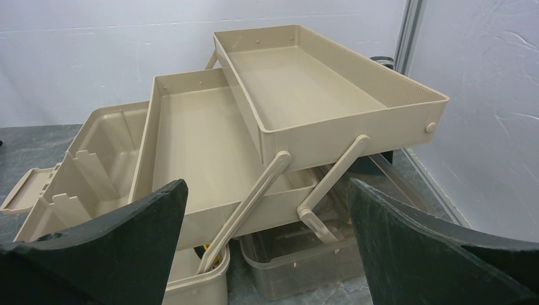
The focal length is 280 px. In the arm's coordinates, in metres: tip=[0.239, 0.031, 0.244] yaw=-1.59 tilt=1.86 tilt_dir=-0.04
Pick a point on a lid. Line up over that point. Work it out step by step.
Lid: pixel (21, 199)
Spot straight below the gripper: (273, 290)
Offset right in the picture ≈ -0.328 m
Offset up in the picture ≈ 0.146 m
Picture right, in the arm's axes = (cos(yaw), sin(yaw)) = (cos(-1.59), sin(-1.59)) = (-0.019, -1.000)
Picture up, in the arm's axes = (-sin(yaw), cos(yaw)) = (1.000, -0.019)
Move = offset right × picture right + offset up × picture up = -0.328 × (-0.019, -1.000) + 0.146 × (1.000, -0.019) = (0.152, 0.325) m
New position = tip + move = (0.239, 0.031) + (0.152, 0.325) = (0.391, 0.356) m
Length of the move = √(0.152² + 0.325²) = 0.359 m
Already lined up (within 0.02 m)? 0.359 ≥ 0.02, so no
